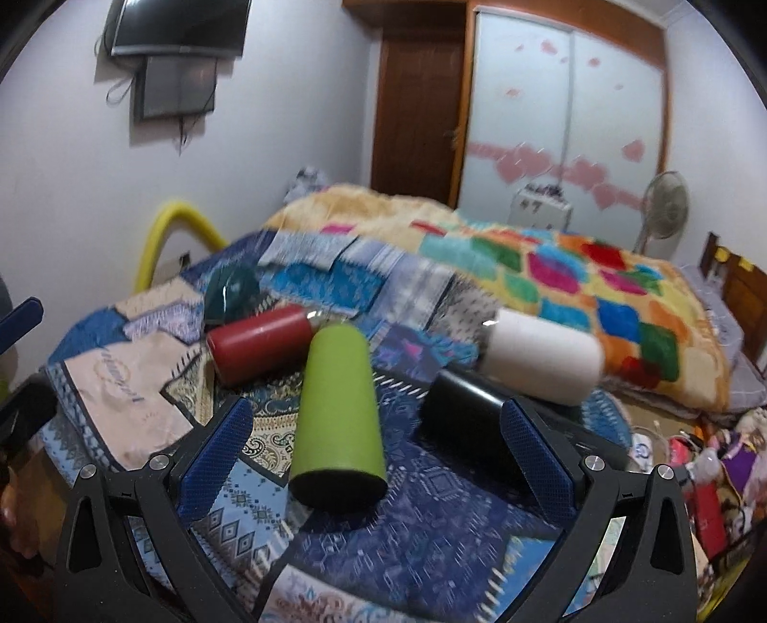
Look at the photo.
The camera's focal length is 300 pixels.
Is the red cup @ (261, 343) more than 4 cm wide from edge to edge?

Yes

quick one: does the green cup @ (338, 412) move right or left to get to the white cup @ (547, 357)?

right

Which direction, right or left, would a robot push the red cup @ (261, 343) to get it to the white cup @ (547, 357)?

right

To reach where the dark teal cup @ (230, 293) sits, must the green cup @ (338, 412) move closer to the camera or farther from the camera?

farther

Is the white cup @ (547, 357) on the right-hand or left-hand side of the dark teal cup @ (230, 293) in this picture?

right

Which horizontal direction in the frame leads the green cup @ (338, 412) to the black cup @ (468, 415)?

right

